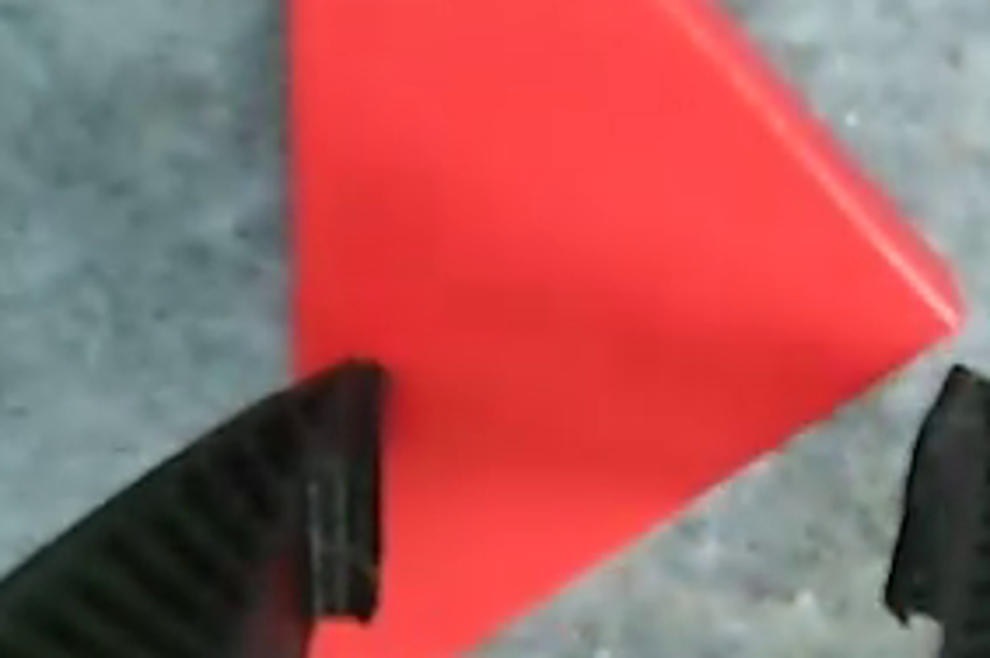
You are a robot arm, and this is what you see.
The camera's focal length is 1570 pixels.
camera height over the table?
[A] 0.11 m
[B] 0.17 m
A
